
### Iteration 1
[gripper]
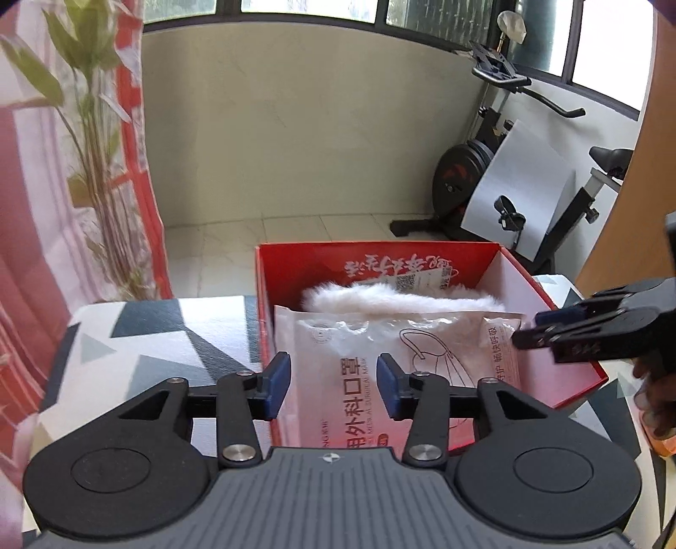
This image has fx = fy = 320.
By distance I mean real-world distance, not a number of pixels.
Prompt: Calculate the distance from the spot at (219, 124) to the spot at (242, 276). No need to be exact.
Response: 708 mm.

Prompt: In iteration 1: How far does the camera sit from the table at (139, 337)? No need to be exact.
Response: 351 mm.


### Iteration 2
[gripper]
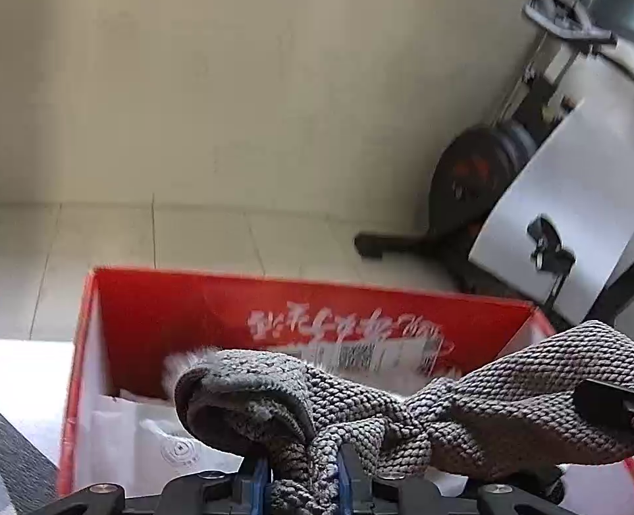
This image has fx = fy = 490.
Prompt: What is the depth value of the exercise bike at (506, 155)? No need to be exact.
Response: 1329 mm.


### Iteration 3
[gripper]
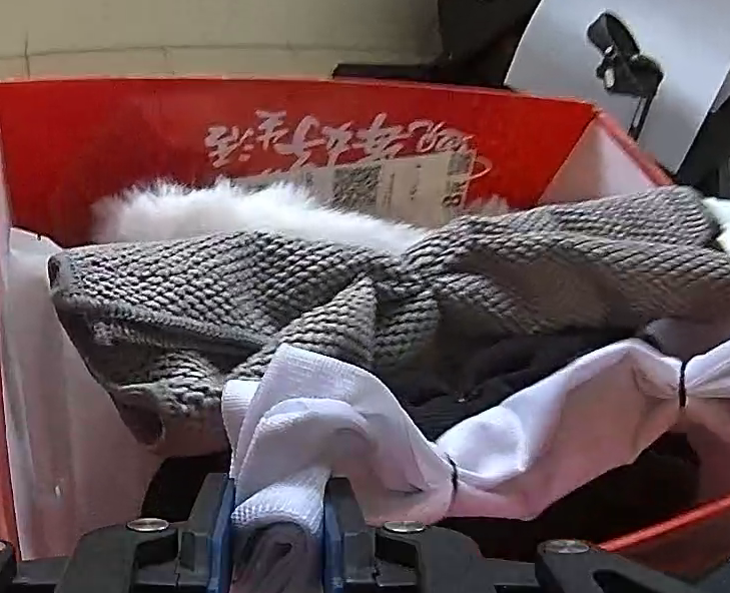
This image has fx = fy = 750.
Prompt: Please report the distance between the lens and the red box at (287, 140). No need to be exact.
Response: 328 mm.

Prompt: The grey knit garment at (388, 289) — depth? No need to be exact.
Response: 272 mm.

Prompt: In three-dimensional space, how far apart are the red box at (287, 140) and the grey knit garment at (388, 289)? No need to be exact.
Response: 97 mm.

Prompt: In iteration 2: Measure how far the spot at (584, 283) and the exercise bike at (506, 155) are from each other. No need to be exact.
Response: 465 mm.

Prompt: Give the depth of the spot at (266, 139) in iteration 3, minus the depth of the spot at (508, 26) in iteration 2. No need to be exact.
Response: -1154 mm.

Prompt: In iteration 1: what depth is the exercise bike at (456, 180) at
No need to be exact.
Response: 1398 mm.

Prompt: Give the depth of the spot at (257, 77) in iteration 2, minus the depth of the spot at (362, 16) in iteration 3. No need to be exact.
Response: -318 mm.

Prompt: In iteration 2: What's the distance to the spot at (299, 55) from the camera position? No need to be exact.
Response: 1401 mm.

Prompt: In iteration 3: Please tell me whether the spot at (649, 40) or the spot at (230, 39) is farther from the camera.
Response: The spot at (230, 39).

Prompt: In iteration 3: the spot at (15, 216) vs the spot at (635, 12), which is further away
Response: The spot at (635, 12).

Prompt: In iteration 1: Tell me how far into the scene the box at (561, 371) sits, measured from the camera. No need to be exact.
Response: 258 mm.

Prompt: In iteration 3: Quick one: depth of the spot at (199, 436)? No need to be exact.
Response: 187 mm.

